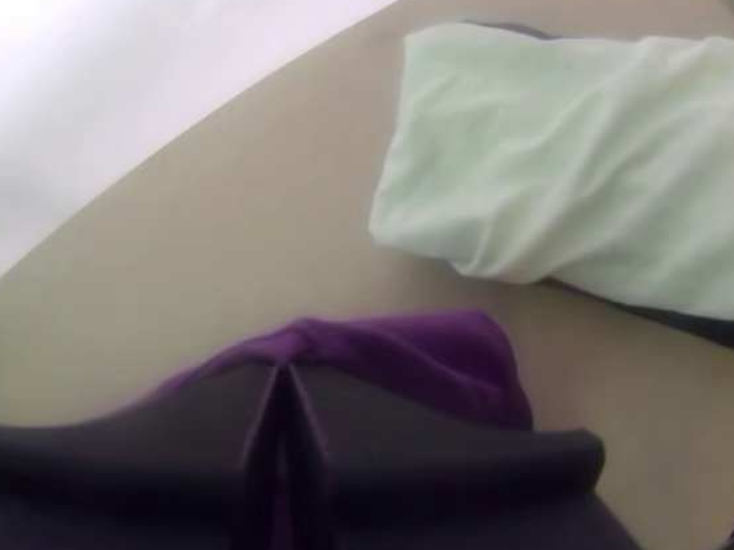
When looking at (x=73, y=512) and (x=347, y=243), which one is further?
(x=347, y=243)

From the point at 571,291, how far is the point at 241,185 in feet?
1.029

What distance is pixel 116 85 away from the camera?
51.7cm

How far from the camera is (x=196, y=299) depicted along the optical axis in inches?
16.46

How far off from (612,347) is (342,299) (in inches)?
7.92

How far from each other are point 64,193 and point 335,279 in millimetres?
628

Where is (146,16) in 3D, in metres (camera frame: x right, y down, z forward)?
(-0.254, -0.313, 0.439)

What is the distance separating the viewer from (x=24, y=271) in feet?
2.045

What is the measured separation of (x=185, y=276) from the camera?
432mm

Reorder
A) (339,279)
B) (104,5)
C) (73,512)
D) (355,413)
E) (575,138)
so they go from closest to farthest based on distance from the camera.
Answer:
(73,512)
(355,413)
(575,138)
(339,279)
(104,5)

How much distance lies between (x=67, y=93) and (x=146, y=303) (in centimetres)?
33.8

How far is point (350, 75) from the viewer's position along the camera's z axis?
1.322 feet

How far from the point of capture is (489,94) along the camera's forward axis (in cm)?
25.9

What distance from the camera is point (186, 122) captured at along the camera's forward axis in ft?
2.039

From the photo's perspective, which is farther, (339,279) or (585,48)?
(339,279)

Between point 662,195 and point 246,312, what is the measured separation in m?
0.330

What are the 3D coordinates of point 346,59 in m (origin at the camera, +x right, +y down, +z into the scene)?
(-0.014, -0.210, 0.411)

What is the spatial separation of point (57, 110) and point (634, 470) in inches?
30.22

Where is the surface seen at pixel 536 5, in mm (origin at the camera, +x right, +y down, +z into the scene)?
(160, -229, 332)

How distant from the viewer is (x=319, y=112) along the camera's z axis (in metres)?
0.408

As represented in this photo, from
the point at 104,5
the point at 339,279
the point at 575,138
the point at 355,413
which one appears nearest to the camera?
the point at 355,413

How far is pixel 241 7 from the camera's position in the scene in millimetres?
468

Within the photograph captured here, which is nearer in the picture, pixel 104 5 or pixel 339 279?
pixel 339 279
